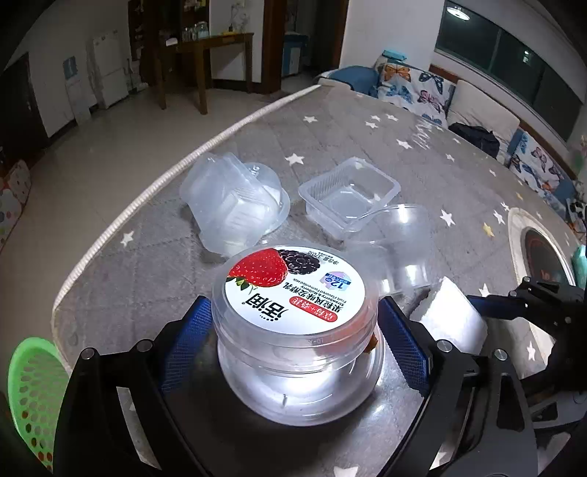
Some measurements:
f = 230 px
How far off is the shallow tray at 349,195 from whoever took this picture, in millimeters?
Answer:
217 millimeters
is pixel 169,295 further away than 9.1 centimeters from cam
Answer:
Yes
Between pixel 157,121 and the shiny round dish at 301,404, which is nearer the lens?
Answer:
The shiny round dish at 301,404
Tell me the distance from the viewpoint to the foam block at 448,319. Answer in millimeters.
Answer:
119 millimeters
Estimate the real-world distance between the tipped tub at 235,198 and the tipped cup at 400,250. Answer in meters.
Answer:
0.113 meters
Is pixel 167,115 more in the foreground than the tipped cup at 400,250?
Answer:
No
